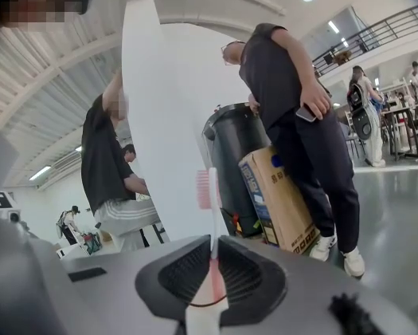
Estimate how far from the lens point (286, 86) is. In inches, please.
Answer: 16.1 inches
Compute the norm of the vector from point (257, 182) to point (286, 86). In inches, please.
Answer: 18.3 inches
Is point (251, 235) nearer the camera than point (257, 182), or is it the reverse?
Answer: point (257, 182)
